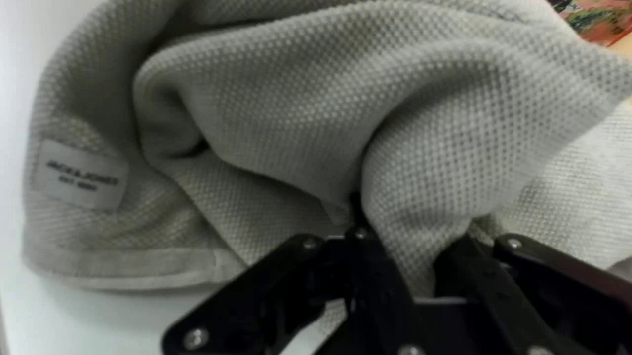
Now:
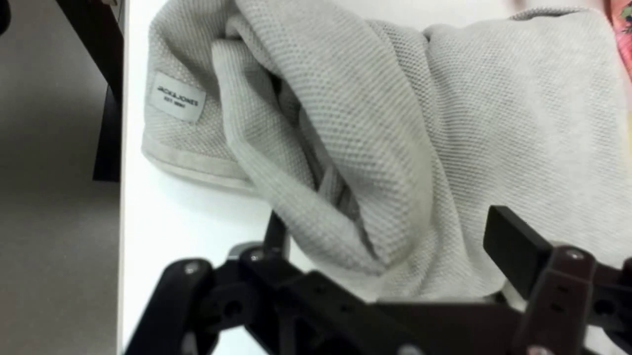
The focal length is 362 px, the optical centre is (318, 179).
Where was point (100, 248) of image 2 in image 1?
out of view
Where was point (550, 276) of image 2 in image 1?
on the gripper
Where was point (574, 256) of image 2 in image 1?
on the gripper
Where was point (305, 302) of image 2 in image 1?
on the gripper
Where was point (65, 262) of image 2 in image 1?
out of view
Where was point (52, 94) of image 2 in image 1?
out of view
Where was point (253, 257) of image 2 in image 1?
on the gripper
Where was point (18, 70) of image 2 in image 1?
out of view
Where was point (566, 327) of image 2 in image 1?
on the gripper
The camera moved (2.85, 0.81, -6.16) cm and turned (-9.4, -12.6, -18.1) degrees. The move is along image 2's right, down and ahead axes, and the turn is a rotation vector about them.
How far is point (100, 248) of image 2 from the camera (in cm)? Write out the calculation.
Match in image 1: out of view, so can't triangulate
Depth ~ 96.4 cm
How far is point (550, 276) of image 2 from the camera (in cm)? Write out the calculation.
Match in image 1: it moves with the camera, so can't triangulate
Depth ~ 9.8 cm
